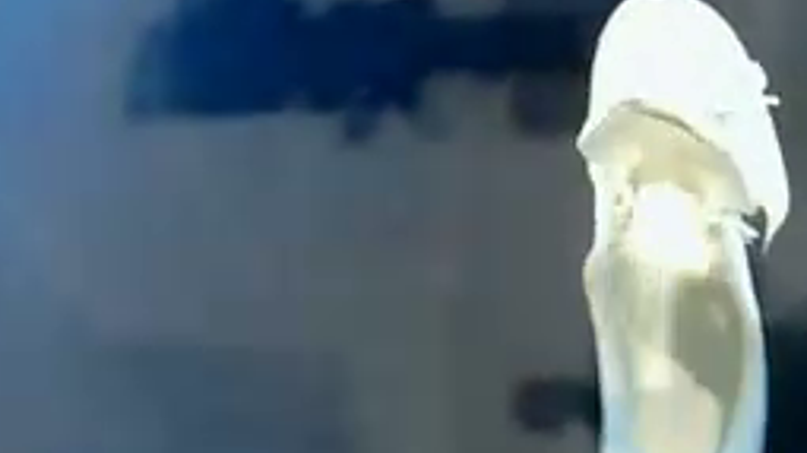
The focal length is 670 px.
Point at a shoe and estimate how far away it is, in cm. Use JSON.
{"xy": [672, 299], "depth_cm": 28.4}
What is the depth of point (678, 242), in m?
0.28
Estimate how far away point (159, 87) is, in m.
0.52
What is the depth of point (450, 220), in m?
0.43
